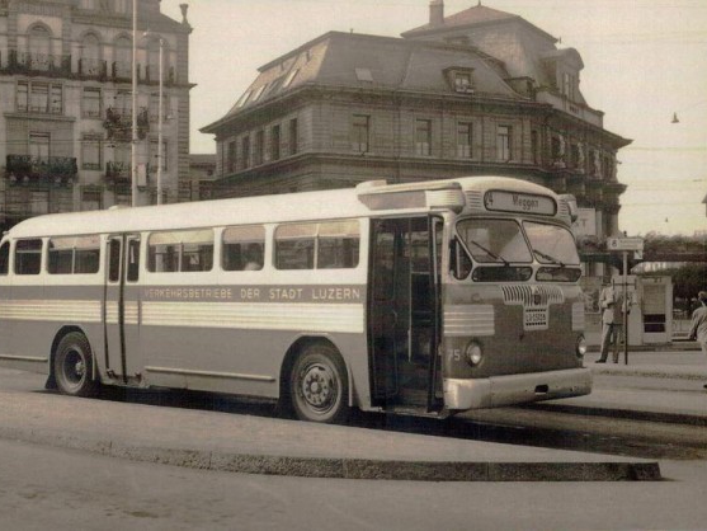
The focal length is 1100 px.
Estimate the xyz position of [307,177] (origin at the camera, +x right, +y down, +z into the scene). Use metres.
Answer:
(-2.41, -4.65, 57.89)

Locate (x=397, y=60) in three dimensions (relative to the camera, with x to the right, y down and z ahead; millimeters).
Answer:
(2452, -11315, 60639)

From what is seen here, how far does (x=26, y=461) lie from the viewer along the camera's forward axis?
1001 centimetres

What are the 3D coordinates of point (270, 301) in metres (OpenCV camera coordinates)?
(-1.03, 0.45, 13.74)

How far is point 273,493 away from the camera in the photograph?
8.52 meters

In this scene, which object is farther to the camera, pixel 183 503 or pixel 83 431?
pixel 83 431

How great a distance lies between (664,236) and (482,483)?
2022 inches

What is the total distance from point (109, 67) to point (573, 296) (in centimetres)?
5095

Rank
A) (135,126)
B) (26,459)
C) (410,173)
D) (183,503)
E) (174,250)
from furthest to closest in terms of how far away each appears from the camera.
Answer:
(410,173), (135,126), (174,250), (26,459), (183,503)

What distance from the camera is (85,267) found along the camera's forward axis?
1665cm

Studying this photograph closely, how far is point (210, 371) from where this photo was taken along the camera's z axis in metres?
14.5

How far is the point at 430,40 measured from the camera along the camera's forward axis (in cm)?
6502

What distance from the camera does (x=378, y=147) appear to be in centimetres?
5879

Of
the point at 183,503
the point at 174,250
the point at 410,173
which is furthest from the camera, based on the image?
the point at 410,173

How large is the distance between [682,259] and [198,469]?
42.1 metres

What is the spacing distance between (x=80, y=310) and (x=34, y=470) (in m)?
7.26

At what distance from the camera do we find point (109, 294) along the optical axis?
53.0 feet

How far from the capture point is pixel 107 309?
16153mm

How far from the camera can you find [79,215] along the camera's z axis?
1709cm

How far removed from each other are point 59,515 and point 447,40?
60258 mm

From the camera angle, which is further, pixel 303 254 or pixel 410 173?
pixel 410 173

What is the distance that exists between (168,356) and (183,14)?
5084cm
